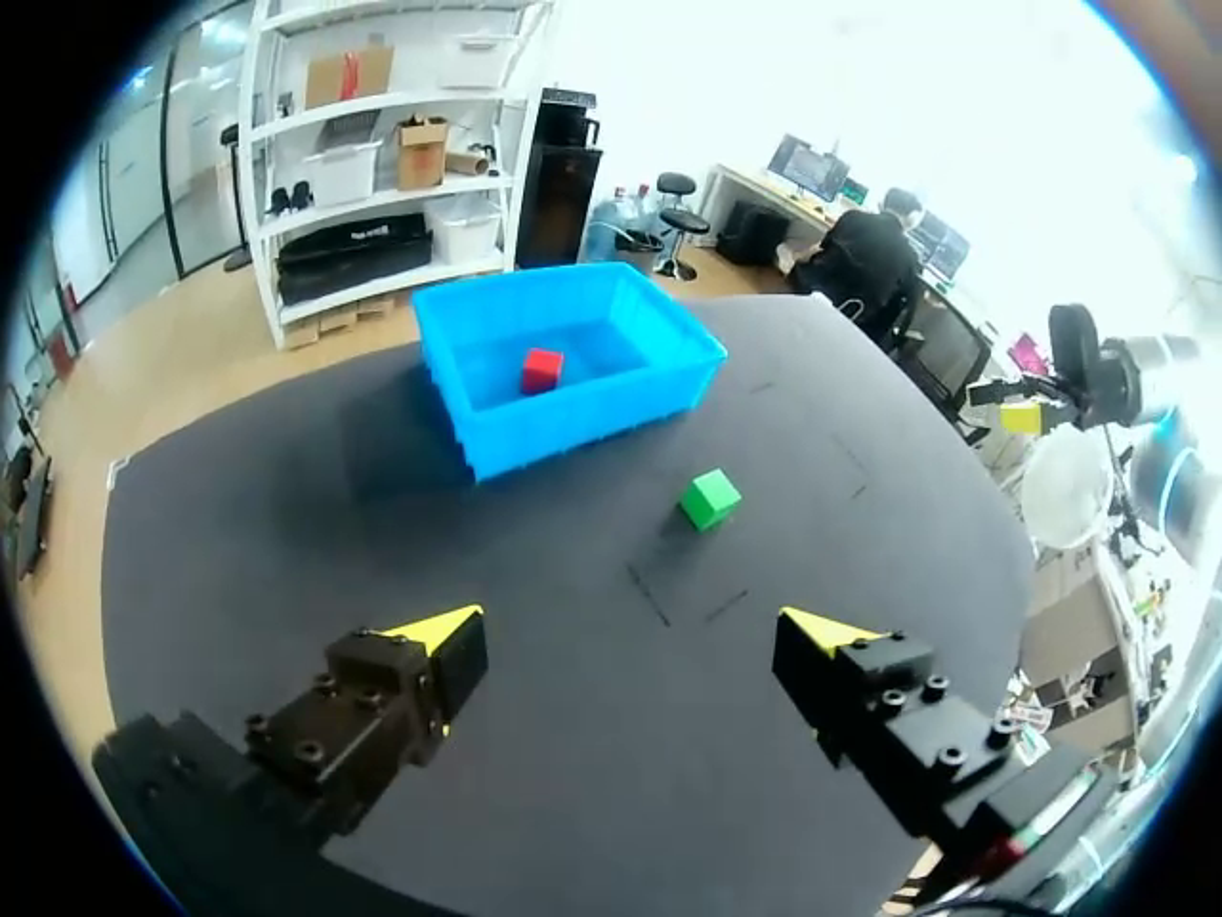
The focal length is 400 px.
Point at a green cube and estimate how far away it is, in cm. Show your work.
Position in the image: (711, 497)
Edges: (688, 513), (732, 483)
Size in the image = √((732 - 688)² + (513 - 483)²) = 53 px
Physical size ≈ 4.0 cm
Depth = focal length · physical size / size in the image = 400 · 4.0 / 53 = 30.2 cm
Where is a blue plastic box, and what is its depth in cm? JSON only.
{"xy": [652, 348], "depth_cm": 39.6}
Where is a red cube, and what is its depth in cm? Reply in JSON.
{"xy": [541, 373], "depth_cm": 31.4}
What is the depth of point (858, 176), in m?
2.10
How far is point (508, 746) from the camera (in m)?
0.18
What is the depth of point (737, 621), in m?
0.26
